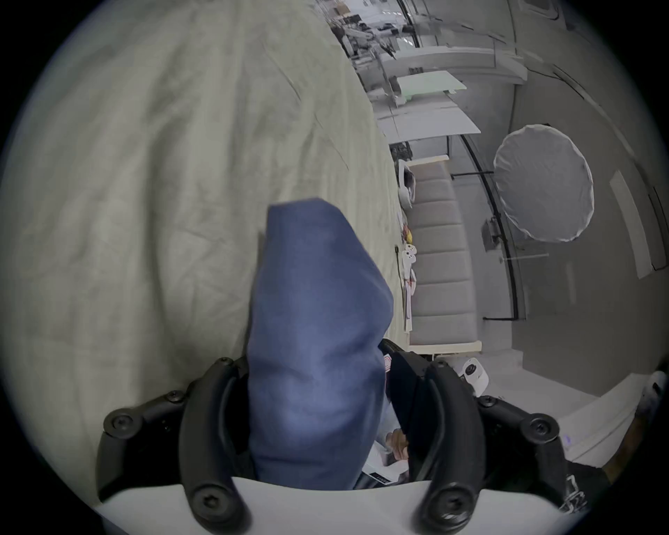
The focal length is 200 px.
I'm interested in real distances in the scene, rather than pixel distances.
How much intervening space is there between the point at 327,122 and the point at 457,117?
11.304 feet

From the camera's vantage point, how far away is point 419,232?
101.6 centimetres

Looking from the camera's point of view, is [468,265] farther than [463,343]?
Yes

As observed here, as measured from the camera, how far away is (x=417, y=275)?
0.97m

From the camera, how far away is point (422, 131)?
2201 mm

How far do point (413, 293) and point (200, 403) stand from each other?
100.6 cm

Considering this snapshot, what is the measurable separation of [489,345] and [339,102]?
6.22 meters

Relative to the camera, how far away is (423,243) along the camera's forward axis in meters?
0.99

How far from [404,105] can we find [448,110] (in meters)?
0.82

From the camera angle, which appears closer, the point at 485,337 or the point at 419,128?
the point at 419,128

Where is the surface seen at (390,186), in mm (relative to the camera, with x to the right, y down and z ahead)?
(204, -300, 663)

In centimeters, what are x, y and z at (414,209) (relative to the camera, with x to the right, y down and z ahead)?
(46.5, -34.6, 105.7)

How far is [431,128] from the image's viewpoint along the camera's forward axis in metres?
2.16

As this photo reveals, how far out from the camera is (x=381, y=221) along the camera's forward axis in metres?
0.41

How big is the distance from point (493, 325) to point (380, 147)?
5946 mm

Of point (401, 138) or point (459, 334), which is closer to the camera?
point (459, 334)

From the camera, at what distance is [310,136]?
0.15 meters

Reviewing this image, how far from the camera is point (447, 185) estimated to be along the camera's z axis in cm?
99.8

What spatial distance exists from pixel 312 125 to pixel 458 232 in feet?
3.40

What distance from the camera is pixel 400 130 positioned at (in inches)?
94.57

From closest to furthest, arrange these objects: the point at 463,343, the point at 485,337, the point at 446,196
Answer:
the point at 463,343
the point at 446,196
the point at 485,337

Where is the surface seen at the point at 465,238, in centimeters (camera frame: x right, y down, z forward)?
(70.5, -16.5, 90.6)

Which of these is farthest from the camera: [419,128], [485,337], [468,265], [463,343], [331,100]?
[485,337]
